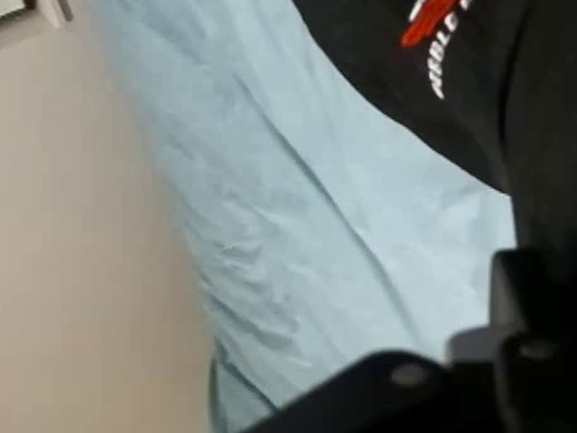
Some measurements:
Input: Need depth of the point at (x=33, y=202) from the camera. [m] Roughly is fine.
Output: The depth is 1.6 metres.
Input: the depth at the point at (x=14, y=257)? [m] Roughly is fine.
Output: Estimated at 1.6 metres.
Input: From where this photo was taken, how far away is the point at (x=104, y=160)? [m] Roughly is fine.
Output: Maybe 1.6 metres.
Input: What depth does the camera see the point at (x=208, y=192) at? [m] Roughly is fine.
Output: Approximately 1.2 metres.
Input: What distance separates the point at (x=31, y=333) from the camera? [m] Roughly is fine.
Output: It's roughly 1.6 metres from the lens.
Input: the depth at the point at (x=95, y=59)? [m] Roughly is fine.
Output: It's 1.6 metres away.
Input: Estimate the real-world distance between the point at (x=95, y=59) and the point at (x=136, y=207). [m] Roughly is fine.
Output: I'd say 0.3 metres.
